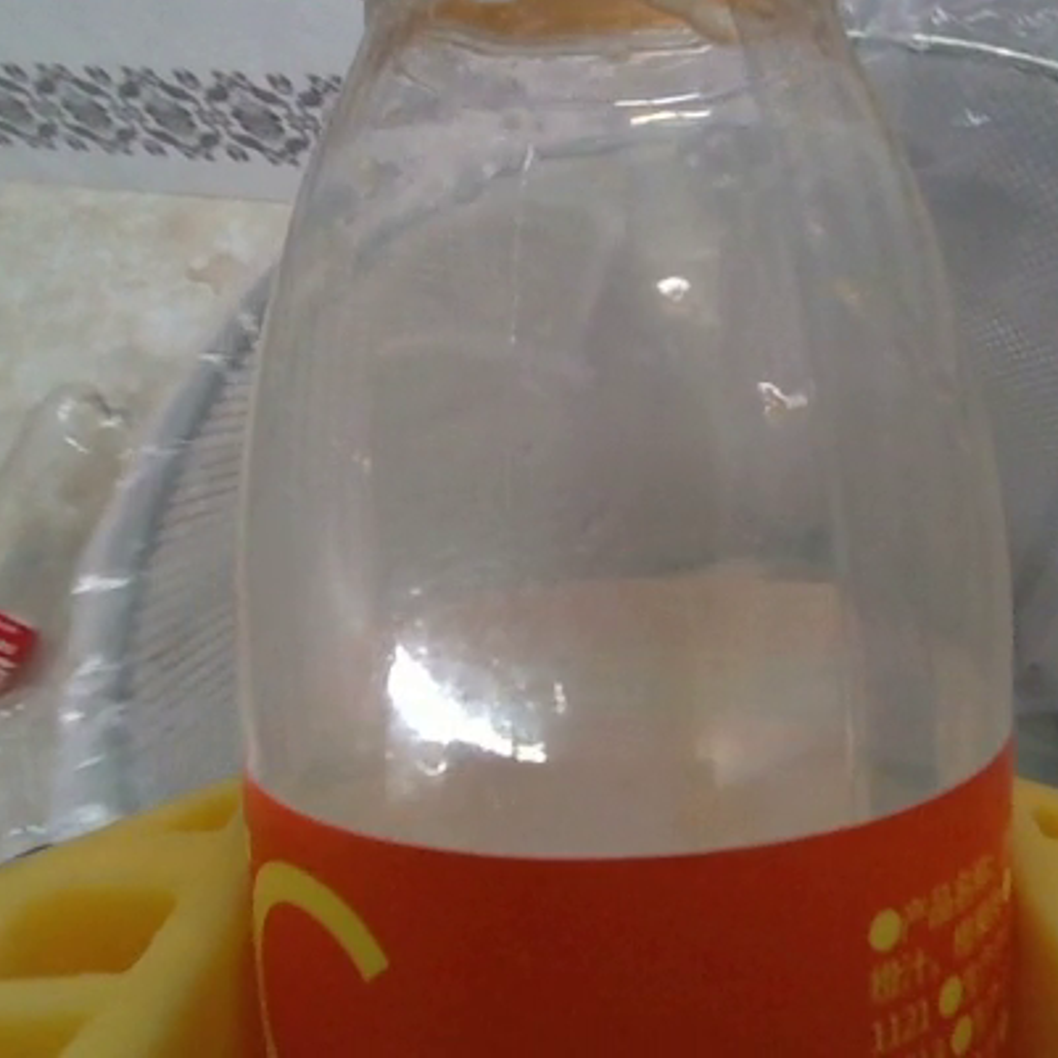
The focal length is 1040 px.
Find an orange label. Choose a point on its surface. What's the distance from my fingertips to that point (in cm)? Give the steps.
Where the fingertips would meet: pixel (646, 828), depth ≈ 9.3 cm
Orange label: pixel (845, 940), depth ≈ 5.5 cm
Ahead = object depth − fingertip depth = 5.5 − 9.3 = -3.8 cm
Right of the fingertips ≈ 1.0 cm
Down from the fingertips ≈ -0.8 cm
Total distance = √(ahead² + right² + down²) = √((-3.8)² + 1.0² + (-0.8)²) = 4.0 cm
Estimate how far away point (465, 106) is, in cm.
7.7
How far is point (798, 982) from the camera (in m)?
0.054
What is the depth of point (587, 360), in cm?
6.7
